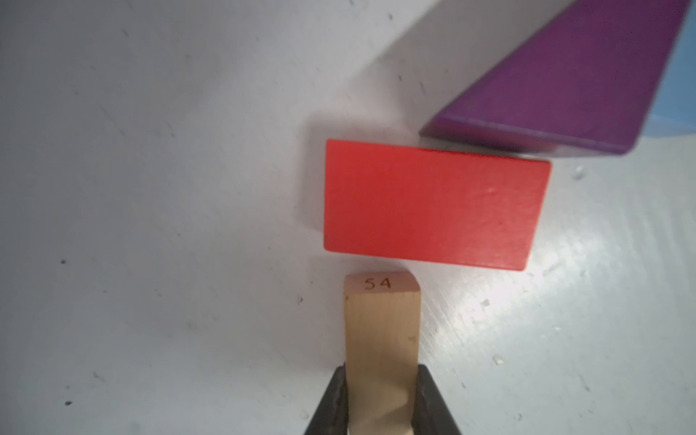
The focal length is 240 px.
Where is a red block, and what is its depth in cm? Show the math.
Position in the image: (417, 204)
Edge pixels: (324, 194), (538, 216)
Apparent size = sqrt((538 - 324)^2 + (216 - 194)^2) = 215 px
Actual size: about 5.8 cm
Distance from the camera = focal length * actual size / apparent size = 240 * 5.8 / 215 = 6.5 cm
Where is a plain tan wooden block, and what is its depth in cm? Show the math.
Position in the image: (368, 375)
Edge pixels: (346, 353), (417, 353)
Apparent size = 417 - 346 = 71 px
Actual size: about 2.2 cm
Distance from the camera = focal length * actual size / apparent size = 240 * 2.2 / 71 = 7.4 cm
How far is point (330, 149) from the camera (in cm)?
6.5
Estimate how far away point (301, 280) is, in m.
0.089
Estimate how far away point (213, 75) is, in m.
0.073
